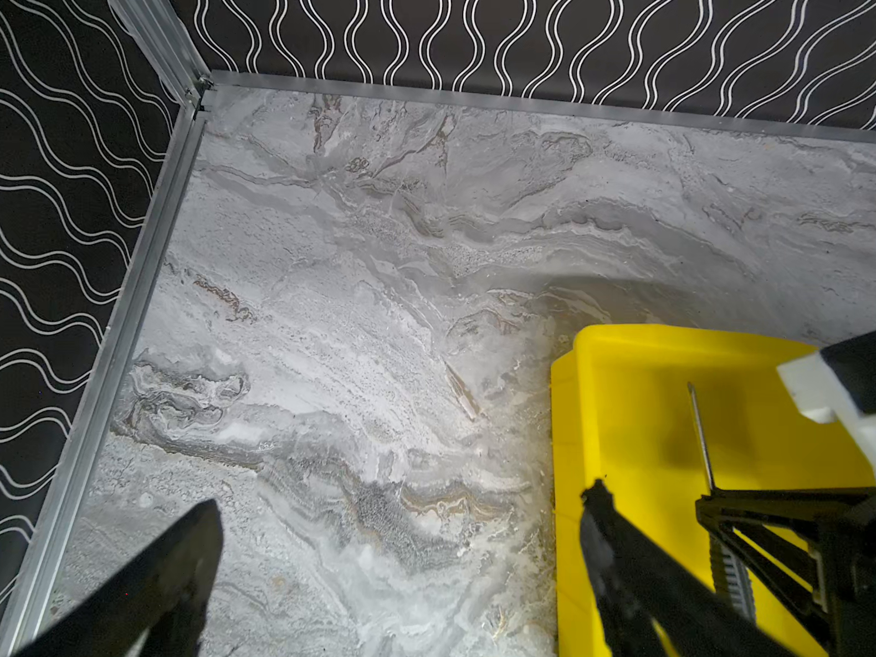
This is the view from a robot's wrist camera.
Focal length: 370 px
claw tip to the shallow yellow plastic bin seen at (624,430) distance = 28.0 centimeters
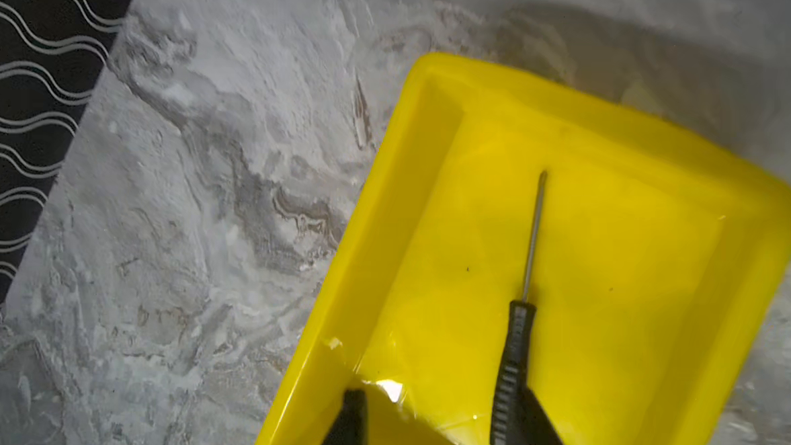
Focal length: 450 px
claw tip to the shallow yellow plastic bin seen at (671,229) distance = 20.2 centimeters
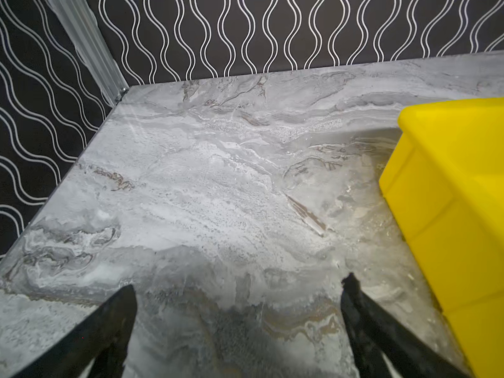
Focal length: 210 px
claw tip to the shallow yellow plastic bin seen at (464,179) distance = 13.7 centimeters
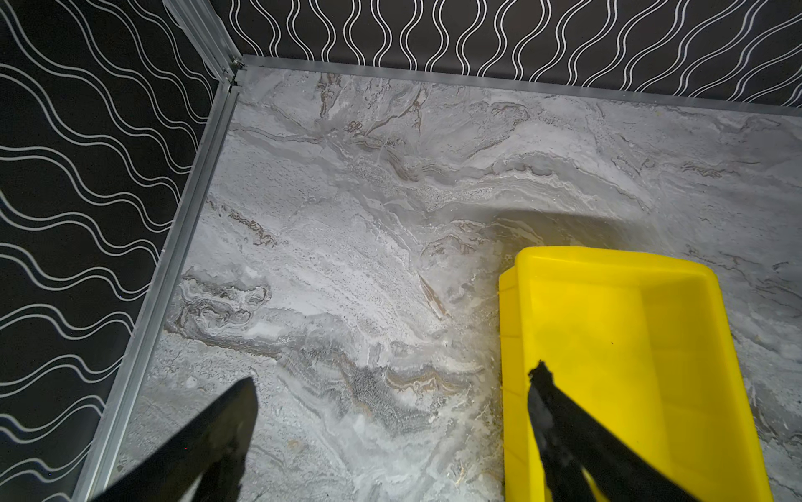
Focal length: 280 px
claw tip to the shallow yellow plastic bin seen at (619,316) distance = 33.1 centimeters
